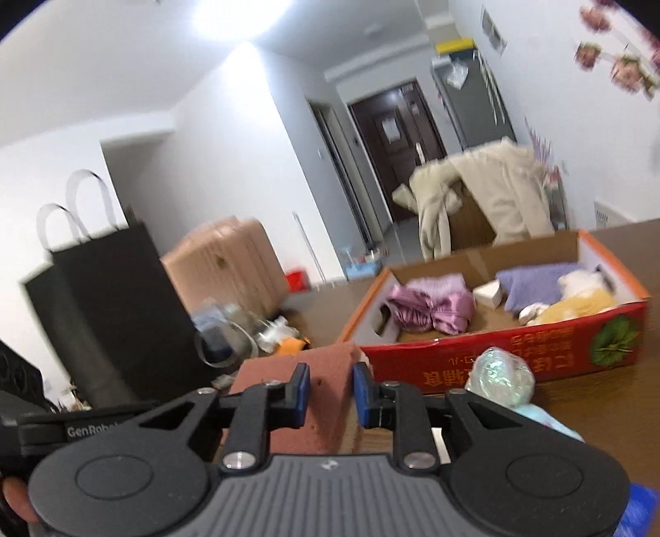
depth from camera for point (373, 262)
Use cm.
The camera is separated from point (373, 262) by 301.8 cm.
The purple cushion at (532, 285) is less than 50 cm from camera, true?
Yes.
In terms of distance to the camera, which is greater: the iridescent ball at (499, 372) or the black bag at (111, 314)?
Depth comparison of the iridescent ball at (499, 372) and the black bag at (111, 314): the farther is the black bag.
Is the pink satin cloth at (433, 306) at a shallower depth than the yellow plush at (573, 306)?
No.
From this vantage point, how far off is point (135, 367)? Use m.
The depth of point (135, 367) is 0.368 m.
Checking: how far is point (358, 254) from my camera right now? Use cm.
Point (358, 254) appears at a camera distance of 344.5 cm.
